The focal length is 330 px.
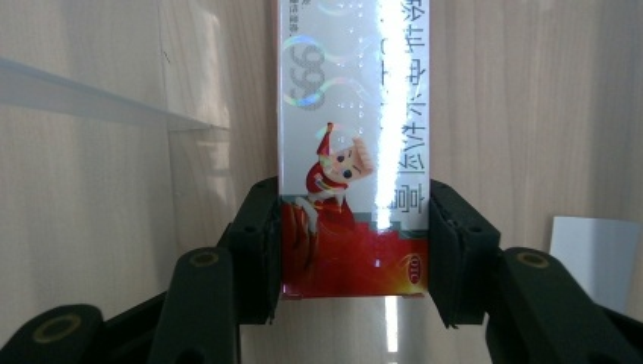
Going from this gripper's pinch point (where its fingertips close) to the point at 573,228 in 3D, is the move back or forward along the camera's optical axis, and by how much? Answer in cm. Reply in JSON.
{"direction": "forward", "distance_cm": 2.0}

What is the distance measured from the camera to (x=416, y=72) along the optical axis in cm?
8.6

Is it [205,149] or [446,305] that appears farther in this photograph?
[205,149]

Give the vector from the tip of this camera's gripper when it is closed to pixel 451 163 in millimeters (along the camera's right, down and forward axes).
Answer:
(42, -14, 17)

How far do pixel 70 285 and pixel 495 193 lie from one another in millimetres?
174

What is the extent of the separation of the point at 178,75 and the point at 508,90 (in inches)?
5.00

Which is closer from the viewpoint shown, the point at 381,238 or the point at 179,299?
the point at 179,299

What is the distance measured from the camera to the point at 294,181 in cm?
8.8

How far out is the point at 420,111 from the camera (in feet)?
0.284

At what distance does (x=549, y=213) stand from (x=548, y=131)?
1.30 inches

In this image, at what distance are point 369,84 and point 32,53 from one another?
127mm

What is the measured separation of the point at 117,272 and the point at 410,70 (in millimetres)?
131

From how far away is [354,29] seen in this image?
86 mm

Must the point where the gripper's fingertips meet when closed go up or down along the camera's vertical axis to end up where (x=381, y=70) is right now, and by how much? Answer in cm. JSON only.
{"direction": "up", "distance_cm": 3.6}

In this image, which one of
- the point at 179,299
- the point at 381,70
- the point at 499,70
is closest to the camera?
the point at 179,299

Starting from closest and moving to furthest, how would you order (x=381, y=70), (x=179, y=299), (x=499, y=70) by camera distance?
(x=179, y=299), (x=381, y=70), (x=499, y=70)

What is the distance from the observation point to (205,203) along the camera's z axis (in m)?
0.129

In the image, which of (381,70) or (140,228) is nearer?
(381,70)

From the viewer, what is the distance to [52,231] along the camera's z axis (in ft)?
0.421

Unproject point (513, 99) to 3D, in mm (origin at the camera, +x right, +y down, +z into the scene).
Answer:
(75, -32, 128)

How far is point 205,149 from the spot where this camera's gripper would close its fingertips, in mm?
58

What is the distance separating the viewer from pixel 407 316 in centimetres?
13.5

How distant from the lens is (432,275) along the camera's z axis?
0.279ft

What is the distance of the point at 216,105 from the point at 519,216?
0.128 m

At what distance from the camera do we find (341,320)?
0.134 metres

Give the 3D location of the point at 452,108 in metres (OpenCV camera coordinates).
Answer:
(0.051, -0.028, 0.127)

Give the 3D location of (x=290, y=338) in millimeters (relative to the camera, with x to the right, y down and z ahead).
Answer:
(-13, 65, 135)
